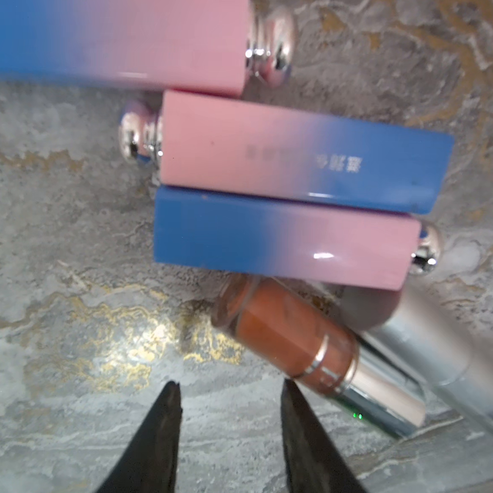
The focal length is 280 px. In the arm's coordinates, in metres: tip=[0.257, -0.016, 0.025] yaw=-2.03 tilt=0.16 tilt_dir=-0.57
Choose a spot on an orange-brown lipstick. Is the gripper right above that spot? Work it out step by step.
Orange-brown lipstick: at (282, 332)
Where the gripper would land: (234, 361)
Error right in the picture ≈ 0.014 m
Error up in the picture ≈ 0.027 m
Picture right, in the arm's axes = (cos(yaw), sin(yaw)) = (cos(-2.03), sin(-2.03)) = (-0.443, -0.896)
Picture up, in the arm's axes = (-sin(yaw), cos(yaw)) = (0.896, -0.443)
Move = error right × picture right + error up × picture up = 0.014 × (-0.443, -0.896) + 0.027 × (0.896, -0.443) = (0.018, -0.025) m
New position = tip + move = (0.257, -0.016) + (0.018, -0.025) = (0.275, -0.041) m
Length of the move = √(0.018² + (-0.025)²) = 0.031 m
Lined up (within 0.02 m)? 0.031 ≥ 0.02, so no
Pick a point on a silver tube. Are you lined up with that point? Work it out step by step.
Silver tube: at (459, 371)
Where the gripper would land: (234, 361)
Error right in the picture ≈ 0.069 m
Error up in the picture ≈ 0.014 m (measured in the arm's xy plane; from this camera angle, the point appears below the landing spot)
Picture right, in the arm's axes = (cos(yaw), sin(yaw)) = (cos(-2.03), sin(-2.03)) = (-0.443, -0.896)
Picture up, in the arm's axes = (-sin(yaw), cos(yaw)) = (0.896, -0.443)
Move = error right × picture right + error up × picture up = 0.069 × (-0.443, -0.896) + 0.014 × (0.896, -0.443) = (-0.018, -0.068) m
New position = tip + move = (0.257, -0.016) + (-0.018, -0.068) = (0.239, -0.084) m
Length of the move = √((-0.018)² + (-0.068)²) = 0.070 m
Lined up (within 0.02 m)? 0.070 ≥ 0.02, so no
